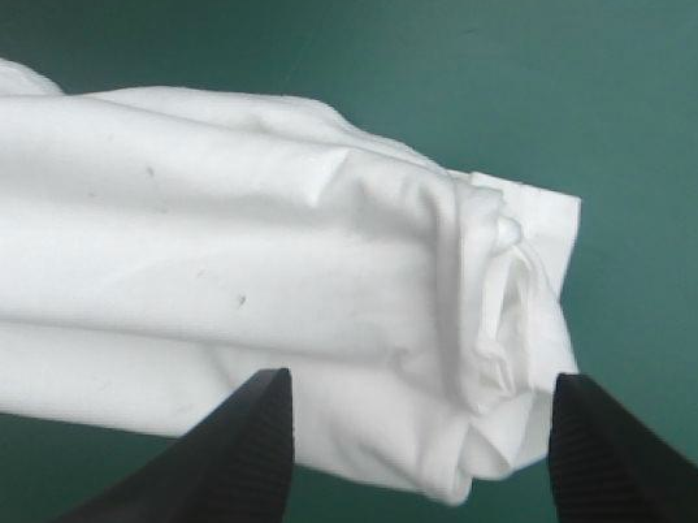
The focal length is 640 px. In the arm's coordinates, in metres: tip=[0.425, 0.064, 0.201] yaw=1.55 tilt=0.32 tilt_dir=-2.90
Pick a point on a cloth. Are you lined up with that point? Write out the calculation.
Cloth: pixel (198, 240)
Where the gripper would land: (437, 345)
Offset right in the image ≈ -0.076 m
Offset up in the image ≈ 0.029 m
Image right, in the arm's axes = (cos(yaw), sin(yaw)) = (cos(1.55), sin(1.55)) = (0.021, 1.000)
Image up, in the arm's axes = (-sin(yaw), cos(yaw)) = (-1.000, 0.021)
Move = offset right × image right + offset up × image up = -0.076 × (0.021, 1.000) + 0.029 × (-1.000, 0.021) = (-0.031, -0.075) m
Goal = tip + move = (0.425, 0.064) + (-0.031, -0.075) = (0.394, -0.011) m
Distance to move = √((-0.031)² + (-0.075)²) = 0.081 m
Lined up (within 0.02 m)? 0.081 ≥ 0.02, so no
